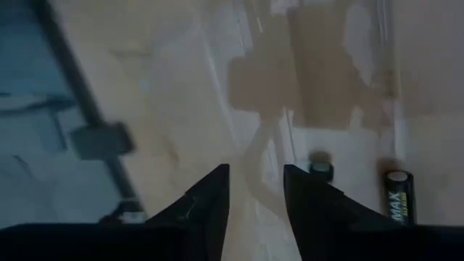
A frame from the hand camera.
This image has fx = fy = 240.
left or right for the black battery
Right
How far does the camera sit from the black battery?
Approx. 12.6 cm
